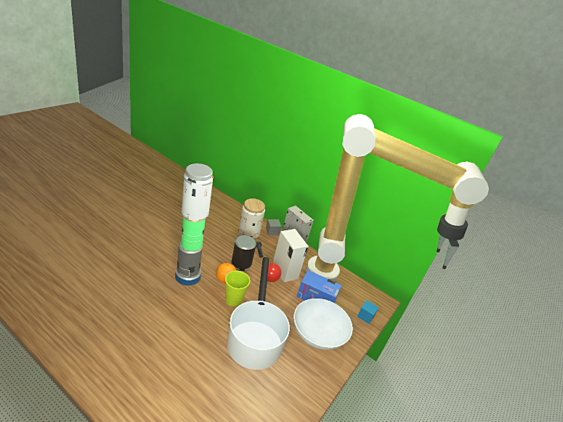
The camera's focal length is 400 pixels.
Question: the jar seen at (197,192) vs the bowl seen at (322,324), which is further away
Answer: the bowl

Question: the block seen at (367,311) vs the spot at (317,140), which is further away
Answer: the spot at (317,140)

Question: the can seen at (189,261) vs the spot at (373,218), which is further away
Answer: the spot at (373,218)

